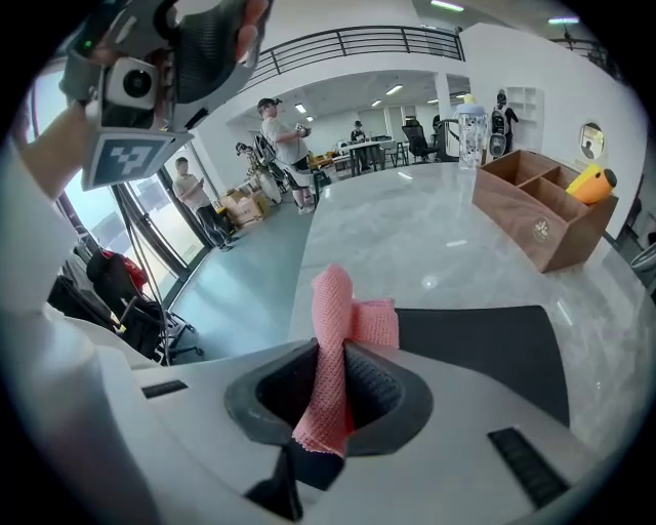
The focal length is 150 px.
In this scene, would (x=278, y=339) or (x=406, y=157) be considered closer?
(x=278, y=339)

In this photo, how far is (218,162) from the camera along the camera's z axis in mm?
2433

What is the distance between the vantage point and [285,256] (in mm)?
1619

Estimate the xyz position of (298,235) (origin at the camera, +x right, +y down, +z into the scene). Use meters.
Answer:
(-0.395, -0.357, 1.888)

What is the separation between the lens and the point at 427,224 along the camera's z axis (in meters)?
0.227

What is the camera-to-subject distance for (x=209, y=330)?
1.122m

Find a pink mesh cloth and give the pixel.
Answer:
[331, 308]

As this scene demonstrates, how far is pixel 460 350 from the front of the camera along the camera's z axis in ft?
0.274

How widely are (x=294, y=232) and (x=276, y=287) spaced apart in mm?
916

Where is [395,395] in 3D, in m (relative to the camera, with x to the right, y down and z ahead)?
(0.028, 0.056, 0.052)

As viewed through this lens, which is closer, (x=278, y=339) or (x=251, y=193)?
(x=278, y=339)

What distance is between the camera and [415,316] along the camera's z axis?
0.375 feet

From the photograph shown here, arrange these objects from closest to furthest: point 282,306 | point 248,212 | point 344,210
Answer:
point 344,210, point 282,306, point 248,212

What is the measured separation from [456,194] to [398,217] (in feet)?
0.573

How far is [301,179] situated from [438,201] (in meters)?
1.637

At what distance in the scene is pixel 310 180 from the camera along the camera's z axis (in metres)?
1.581

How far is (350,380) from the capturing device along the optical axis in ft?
0.283

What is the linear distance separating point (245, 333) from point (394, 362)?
1.266 meters
